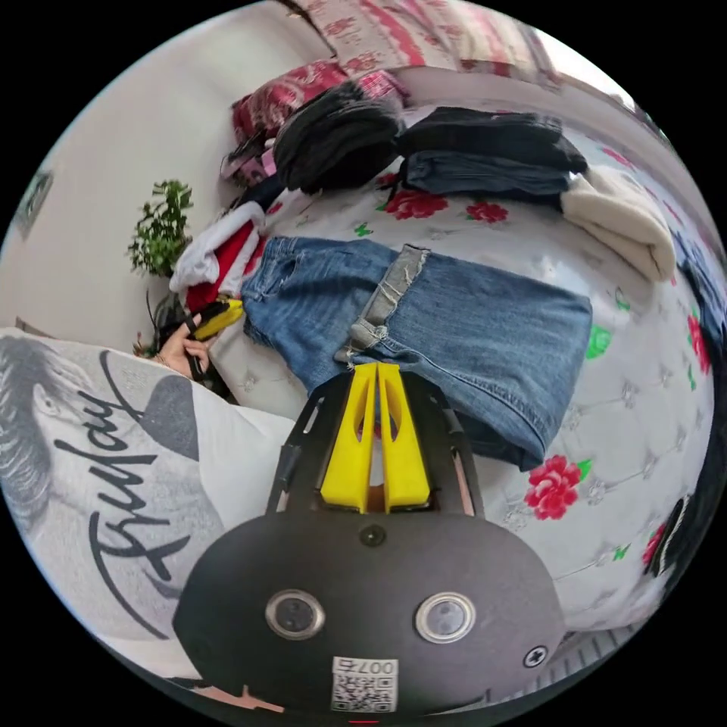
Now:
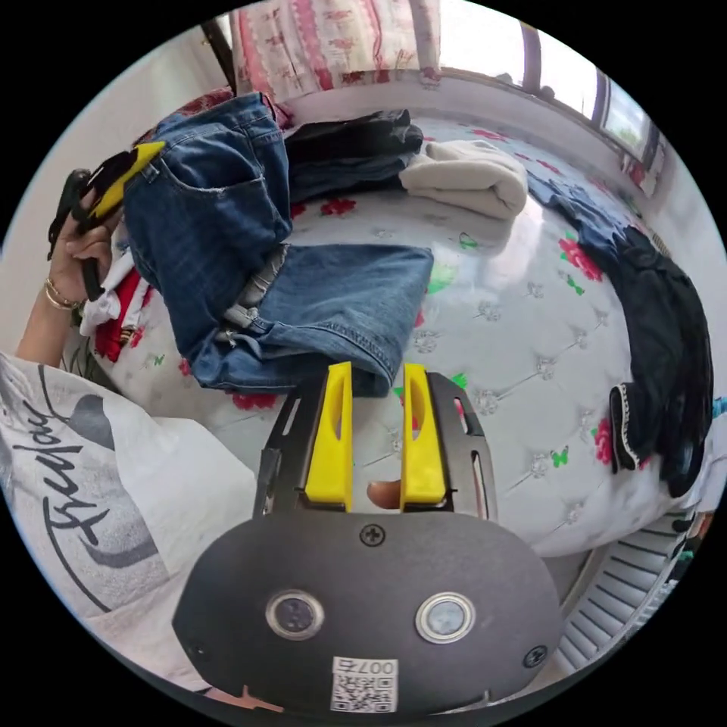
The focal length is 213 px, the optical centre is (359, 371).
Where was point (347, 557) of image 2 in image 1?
on the gripper
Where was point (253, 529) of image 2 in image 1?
on the gripper
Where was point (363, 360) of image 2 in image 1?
[531, 447]
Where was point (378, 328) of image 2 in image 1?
[549, 406]
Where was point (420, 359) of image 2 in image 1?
[561, 434]
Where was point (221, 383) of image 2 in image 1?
hidden
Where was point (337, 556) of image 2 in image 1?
on the gripper
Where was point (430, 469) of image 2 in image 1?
moved
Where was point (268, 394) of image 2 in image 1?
hidden
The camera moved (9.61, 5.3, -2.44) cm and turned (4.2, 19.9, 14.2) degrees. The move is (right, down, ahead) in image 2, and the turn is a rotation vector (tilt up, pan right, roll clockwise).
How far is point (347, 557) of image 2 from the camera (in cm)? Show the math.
In image 1: it moves with the camera, so can't triangulate
Depth by eye ~ 3.9 cm
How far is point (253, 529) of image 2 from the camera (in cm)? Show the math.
In image 1: it moves with the camera, so can't triangulate
Depth by eye ~ 4.4 cm
